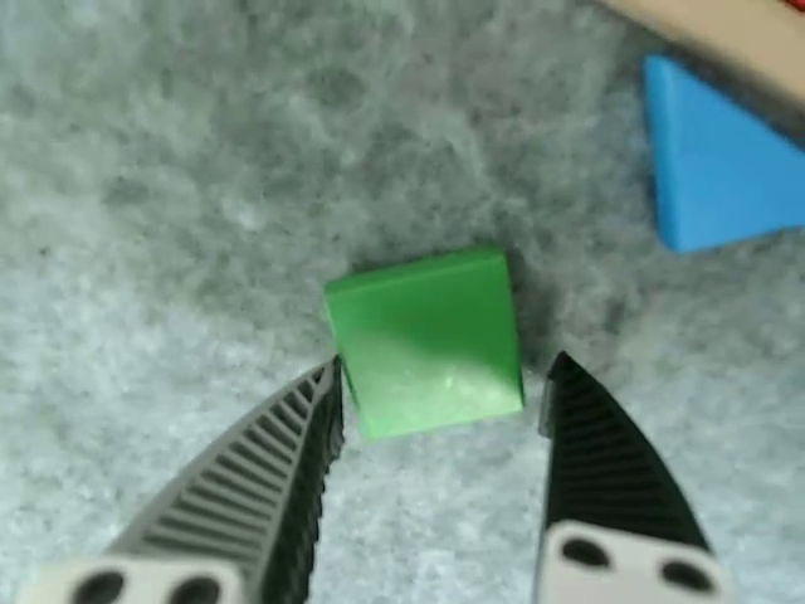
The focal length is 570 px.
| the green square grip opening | 3.6 cm |
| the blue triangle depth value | 10.6 cm |
